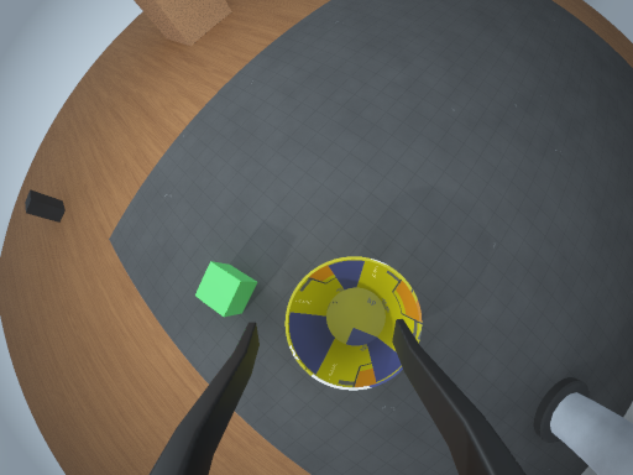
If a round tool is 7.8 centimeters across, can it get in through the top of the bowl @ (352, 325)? yes
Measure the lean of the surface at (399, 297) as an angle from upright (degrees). 22
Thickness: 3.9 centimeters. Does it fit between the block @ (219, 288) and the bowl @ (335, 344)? yes
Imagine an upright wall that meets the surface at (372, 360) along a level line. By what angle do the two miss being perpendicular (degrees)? 67
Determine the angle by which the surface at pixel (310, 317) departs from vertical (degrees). 24
